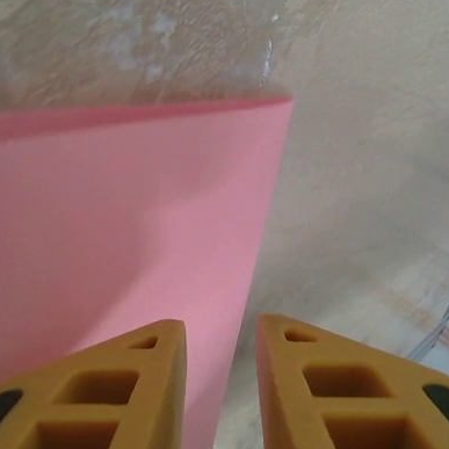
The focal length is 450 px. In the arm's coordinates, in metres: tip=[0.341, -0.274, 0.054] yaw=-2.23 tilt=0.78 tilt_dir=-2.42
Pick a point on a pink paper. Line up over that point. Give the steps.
Pink paper: pixel (93, 224)
Going straight down, the gripper lands at: (126, 254)
Error right in the picture ≈ -0.007 m
Error up in the picture ≈ 0.014 m
Picture right, in the arm's axes = (cos(yaw), sin(yaw)) = (cos(-2.23), sin(-2.23)) = (-0.612, -0.790)
Picture up, in the arm's axes = (-sin(yaw), cos(yaw)) = (0.790, -0.612)
Move = error right × picture right + error up × picture up = -0.007 × (-0.612, -0.790) + 0.014 × (0.790, -0.612) = (0.015, -0.003) m
Goal = tip + move = (0.341, -0.274) + (0.015, -0.003) = (0.356, -0.277) m
Distance to move = √(0.015² + (-0.003)²) = 0.015 m
Lined up already (within 0.02 m)? 0.015 < 0.02, so yes
